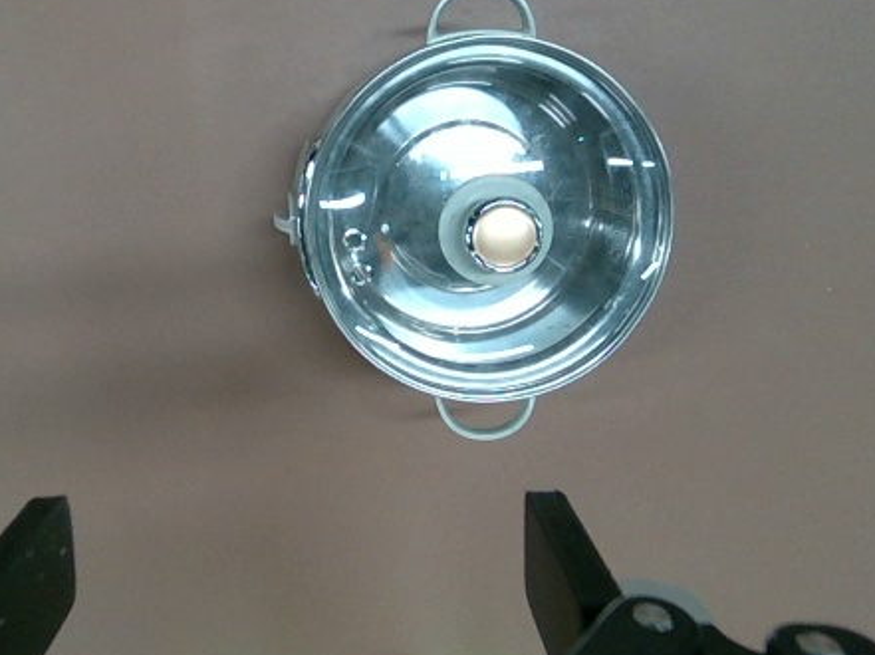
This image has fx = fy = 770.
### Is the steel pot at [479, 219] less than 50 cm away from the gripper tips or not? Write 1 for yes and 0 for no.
1

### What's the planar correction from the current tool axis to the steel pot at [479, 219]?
right: 8.9 cm; up: 3.1 cm

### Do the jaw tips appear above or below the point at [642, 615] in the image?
above

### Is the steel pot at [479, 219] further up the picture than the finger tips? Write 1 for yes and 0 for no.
1

